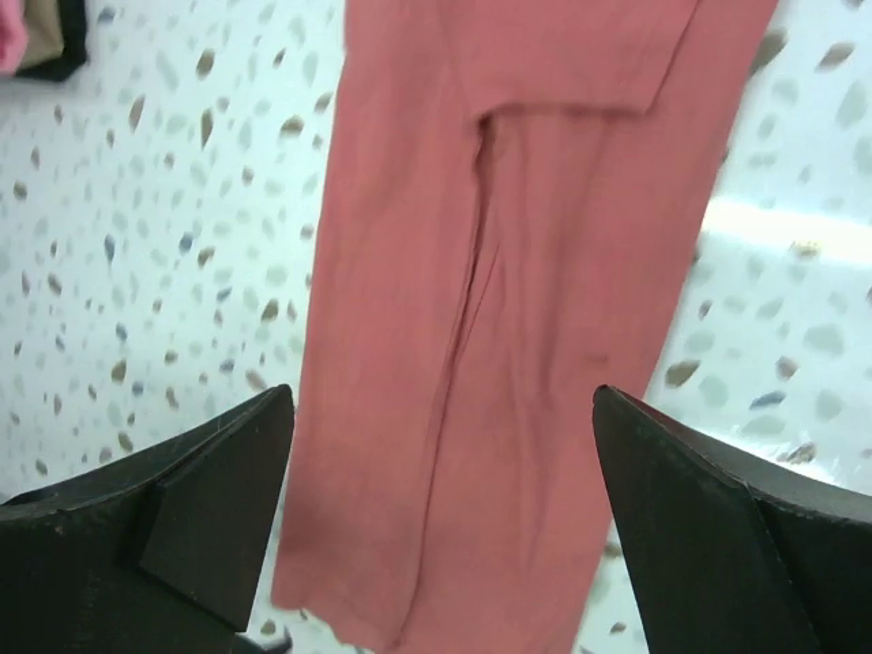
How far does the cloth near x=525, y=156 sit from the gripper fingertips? My estimate: 0.21 m.
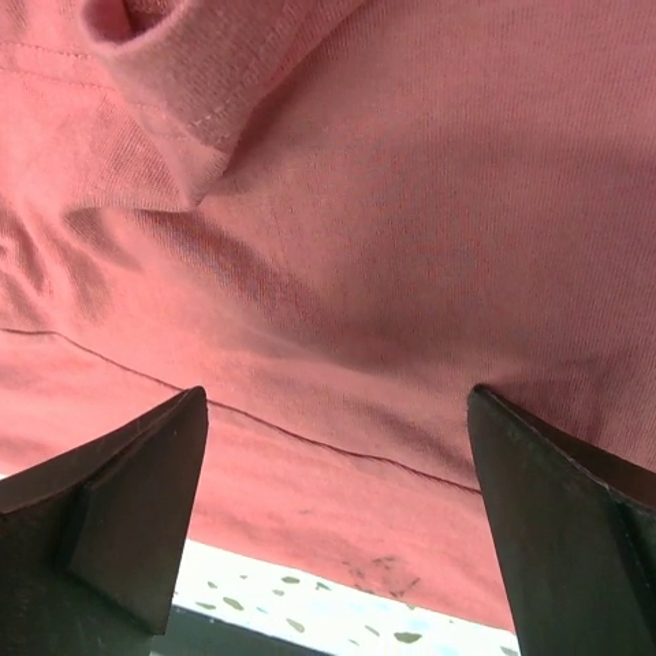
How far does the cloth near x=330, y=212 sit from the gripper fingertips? My estimate: 0.05 m.
